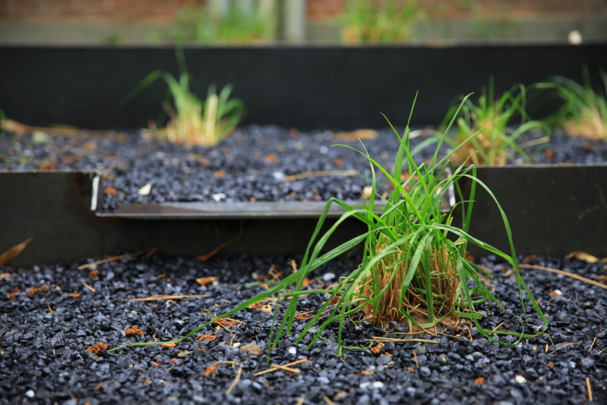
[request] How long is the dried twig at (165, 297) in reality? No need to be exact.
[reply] It measures roughly 9 cm.
